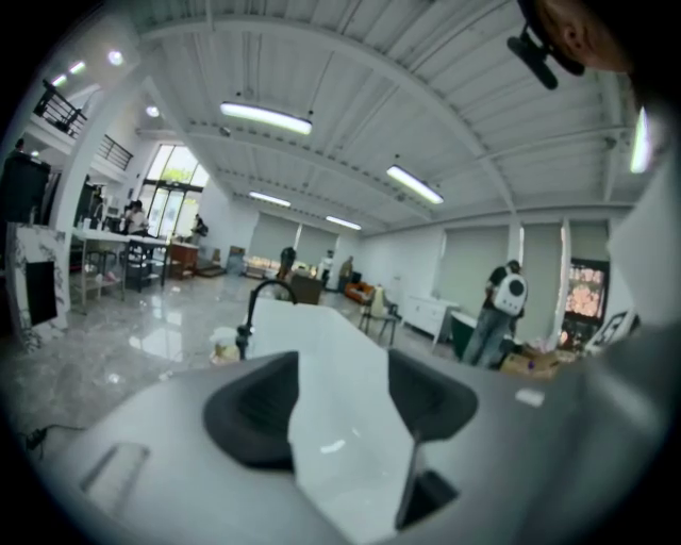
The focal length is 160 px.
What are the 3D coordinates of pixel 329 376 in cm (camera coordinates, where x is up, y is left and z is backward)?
(-75.0, 9.0, -105.1)

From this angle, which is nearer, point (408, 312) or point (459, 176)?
point (459, 176)

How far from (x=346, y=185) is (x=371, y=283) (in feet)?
10.913

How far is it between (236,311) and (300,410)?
198.6 cm

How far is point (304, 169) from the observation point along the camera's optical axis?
3.077 metres

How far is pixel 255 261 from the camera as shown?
4.741 m

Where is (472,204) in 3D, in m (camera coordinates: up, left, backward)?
(1.443, -2.752, -2.660)

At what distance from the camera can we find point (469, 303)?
2.741 m

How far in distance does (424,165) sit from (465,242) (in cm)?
199.6

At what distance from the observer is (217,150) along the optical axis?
95.66 inches

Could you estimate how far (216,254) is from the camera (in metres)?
4.227

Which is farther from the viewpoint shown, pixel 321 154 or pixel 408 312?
pixel 408 312

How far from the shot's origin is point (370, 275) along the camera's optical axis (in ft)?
18.550

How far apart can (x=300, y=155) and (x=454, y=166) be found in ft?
8.181

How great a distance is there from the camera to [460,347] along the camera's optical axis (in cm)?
215.7

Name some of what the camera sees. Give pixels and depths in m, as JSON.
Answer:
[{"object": "curved black faucet", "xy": [251, 308], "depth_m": 0.662}]

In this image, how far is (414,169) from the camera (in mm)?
2304

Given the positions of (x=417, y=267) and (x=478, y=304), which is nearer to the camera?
(x=478, y=304)
